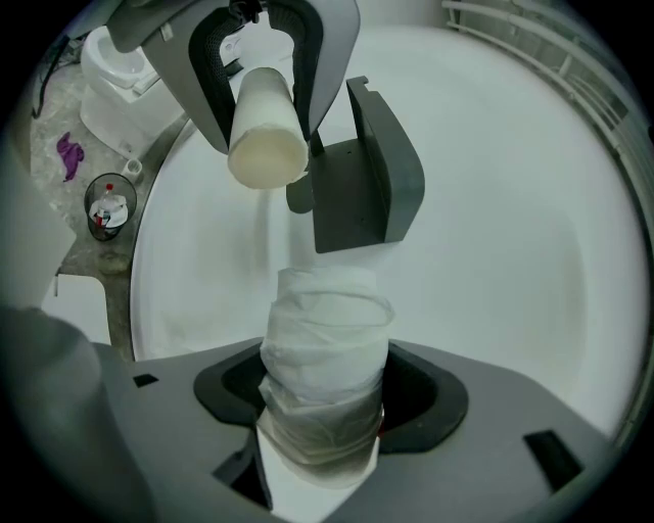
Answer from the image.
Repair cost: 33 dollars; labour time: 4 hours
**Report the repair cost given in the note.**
The repair cost is 33 dollars.

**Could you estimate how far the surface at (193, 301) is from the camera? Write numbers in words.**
twenty-two centimetres

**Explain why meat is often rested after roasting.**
Resting lets the juices redistribute so the meat stays moist when it is cut.

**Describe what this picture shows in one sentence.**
A fisheye view shows a gripper near a white cylindrical roll, with a crinkled white wrapped bundle in the foreground, a large white surface behind, and a floor with a small bin off to the left.

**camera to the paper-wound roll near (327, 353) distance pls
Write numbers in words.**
six centimetres

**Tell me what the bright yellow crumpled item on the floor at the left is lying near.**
It's purple, not yellow, and lies near a small bin.

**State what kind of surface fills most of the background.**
A large, smooth white surface with a curved edge fills most of the background.

